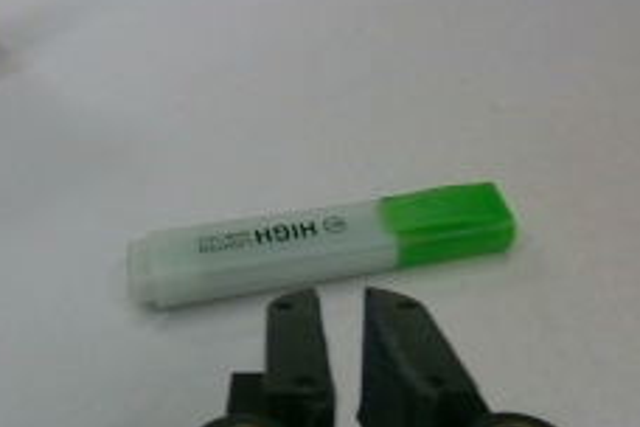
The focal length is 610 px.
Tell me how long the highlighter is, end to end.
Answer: 12.7 centimetres
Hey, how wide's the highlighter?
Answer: 2.4 centimetres
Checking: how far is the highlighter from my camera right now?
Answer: 19.7 centimetres
